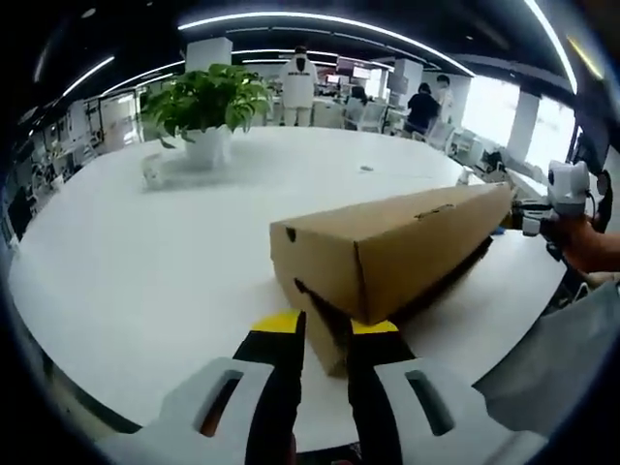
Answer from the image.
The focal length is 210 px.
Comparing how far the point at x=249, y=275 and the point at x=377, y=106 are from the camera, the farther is the point at x=377, y=106.
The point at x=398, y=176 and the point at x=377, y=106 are 274.3 cm apart.
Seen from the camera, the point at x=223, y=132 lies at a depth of 47.7 cm.
